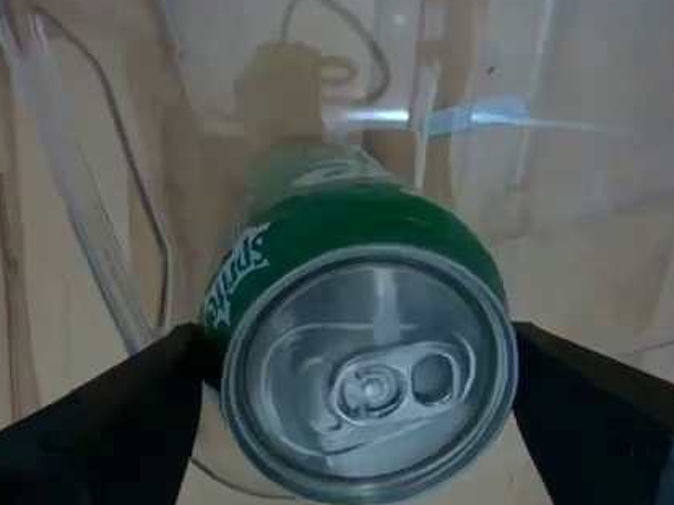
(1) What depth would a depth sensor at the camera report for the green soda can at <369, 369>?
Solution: 0.099 metres
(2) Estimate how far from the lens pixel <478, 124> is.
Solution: 0.218 metres
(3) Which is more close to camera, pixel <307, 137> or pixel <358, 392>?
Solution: Pixel <358, 392>
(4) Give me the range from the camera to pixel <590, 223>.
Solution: 0.236 metres
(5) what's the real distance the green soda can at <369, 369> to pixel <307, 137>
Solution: 0.134 metres
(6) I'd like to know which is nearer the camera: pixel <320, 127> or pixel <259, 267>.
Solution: Pixel <259, 267>
